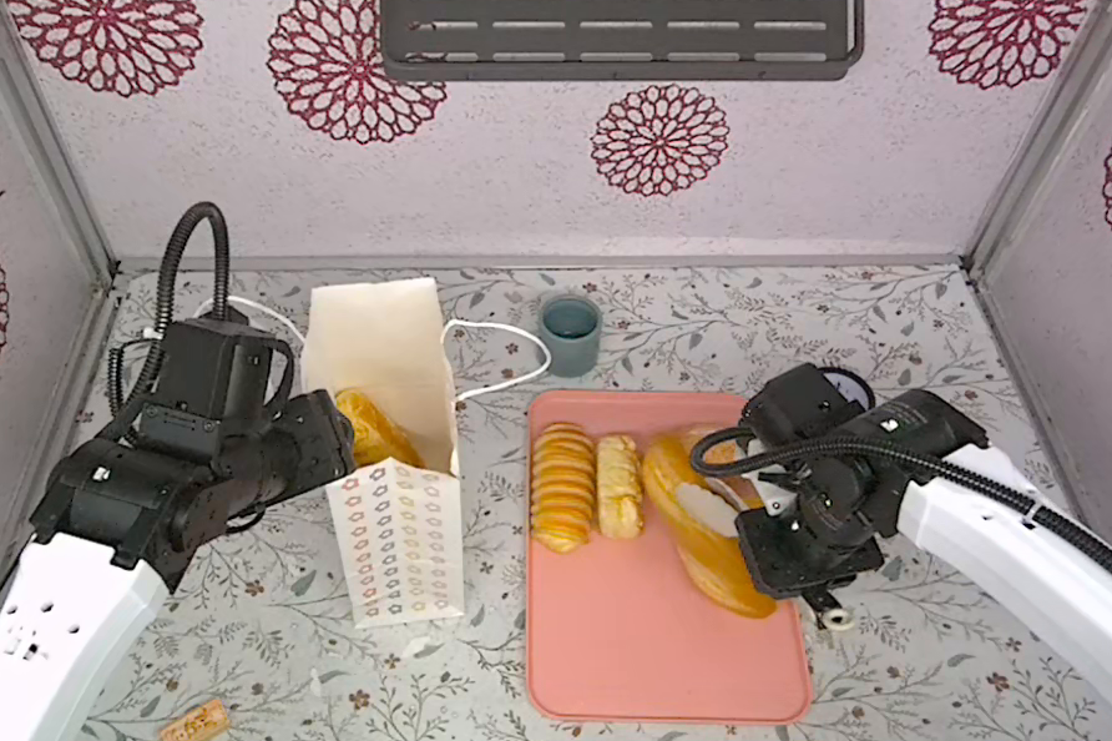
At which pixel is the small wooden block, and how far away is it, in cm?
(210, 721), 84.6 cm
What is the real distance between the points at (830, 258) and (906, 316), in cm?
13.1
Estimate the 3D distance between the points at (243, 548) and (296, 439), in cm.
36.7
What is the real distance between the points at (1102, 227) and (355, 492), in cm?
89.3
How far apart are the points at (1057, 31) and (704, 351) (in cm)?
52.5
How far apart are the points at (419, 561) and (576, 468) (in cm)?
22.3
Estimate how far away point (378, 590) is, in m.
0.87
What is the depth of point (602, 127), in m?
1.14
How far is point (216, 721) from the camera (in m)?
0.85
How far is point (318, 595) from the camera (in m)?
0.95
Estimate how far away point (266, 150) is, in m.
1.14
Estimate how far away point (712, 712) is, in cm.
85.4
